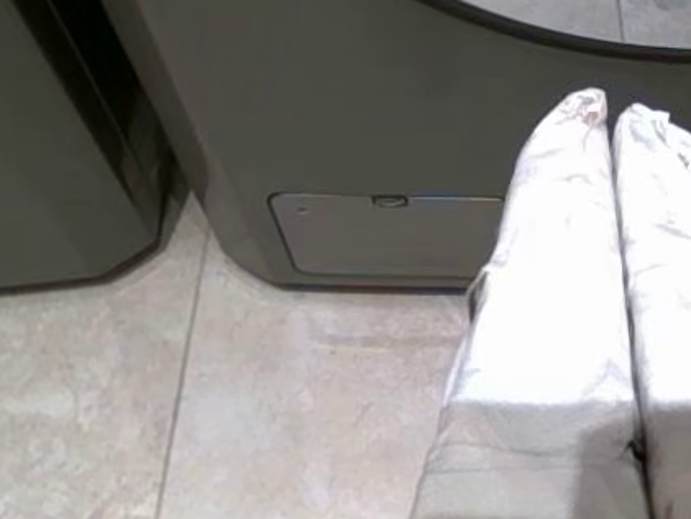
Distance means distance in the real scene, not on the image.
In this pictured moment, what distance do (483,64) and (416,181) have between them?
12.5 centimetres

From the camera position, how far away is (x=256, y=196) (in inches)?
27.65

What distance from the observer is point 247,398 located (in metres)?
0.80

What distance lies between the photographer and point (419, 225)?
0.71 metres

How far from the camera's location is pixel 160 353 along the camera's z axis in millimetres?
825

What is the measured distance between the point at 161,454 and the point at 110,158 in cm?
21.0

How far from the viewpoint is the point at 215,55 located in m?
0.58

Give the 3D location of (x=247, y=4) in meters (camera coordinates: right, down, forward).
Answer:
(-0.047, -0.127, 0.534)

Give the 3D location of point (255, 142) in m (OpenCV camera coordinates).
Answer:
(-0.051, -0.071, 0.647)

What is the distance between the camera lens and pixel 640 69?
54.9cm

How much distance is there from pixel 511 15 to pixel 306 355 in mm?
372

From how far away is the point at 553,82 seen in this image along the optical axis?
56.5 centimetres

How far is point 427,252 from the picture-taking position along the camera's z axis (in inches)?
29.32

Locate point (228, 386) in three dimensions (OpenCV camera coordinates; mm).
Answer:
(-82, 91, 805)

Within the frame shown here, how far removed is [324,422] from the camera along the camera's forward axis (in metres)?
0.78
